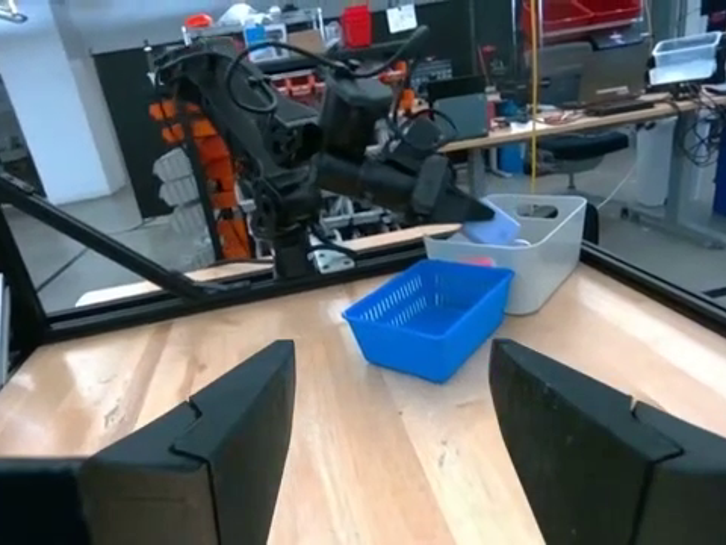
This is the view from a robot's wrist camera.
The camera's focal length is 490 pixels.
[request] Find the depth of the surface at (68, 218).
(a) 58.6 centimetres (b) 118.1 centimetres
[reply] (a) 58.6 centimetres
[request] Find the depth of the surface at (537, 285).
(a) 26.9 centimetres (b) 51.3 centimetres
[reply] (b) 51.3 centimetres
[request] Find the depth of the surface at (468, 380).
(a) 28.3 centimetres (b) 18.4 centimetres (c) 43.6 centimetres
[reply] (c) 43.6 centimetres
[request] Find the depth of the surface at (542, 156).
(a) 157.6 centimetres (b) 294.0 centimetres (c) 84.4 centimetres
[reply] (b) 294.0 centimetres
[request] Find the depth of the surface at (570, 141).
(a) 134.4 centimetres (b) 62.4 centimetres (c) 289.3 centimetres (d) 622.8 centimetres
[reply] (c) 289.3 centimetres
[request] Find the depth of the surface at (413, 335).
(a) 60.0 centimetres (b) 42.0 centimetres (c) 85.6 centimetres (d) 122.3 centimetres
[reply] (b) 42.0 centimetres
